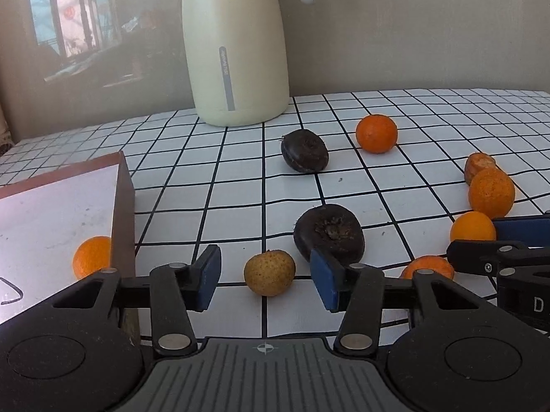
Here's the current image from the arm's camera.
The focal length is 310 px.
Moving the dark round fruit at 329,227 over to the cream thermos jug requires a horizontal shift in the frame to the left.
For the dark round fruit at 329,227 versus the cream thermos jug in the camera frame, the vertical direction is down.
Pushing the cream thermos jug to the dark round fruit at 329,227 moves it, in depth from the camera, closer
